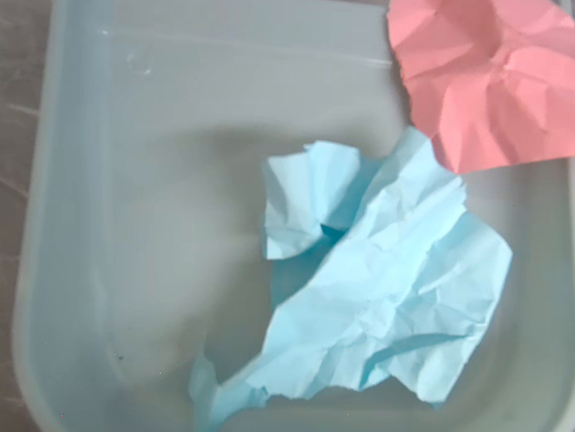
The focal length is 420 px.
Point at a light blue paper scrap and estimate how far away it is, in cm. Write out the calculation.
Position in the image: (388, 273)
Edges: (324, 142), (359, 390)
Size in the image = sqrt((359 - 324)**2 + (390 - 142)**2) = 250 px
Actual size ~ 5.6 cm
Depth = focal length * actual size / size in the image = 420 * 5.6 / 250 = 9.4 cm
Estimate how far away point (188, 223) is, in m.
0.106
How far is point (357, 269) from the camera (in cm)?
9.4
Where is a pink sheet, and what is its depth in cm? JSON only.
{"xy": [520, 89], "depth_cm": 10.2}
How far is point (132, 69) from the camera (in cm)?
10.6
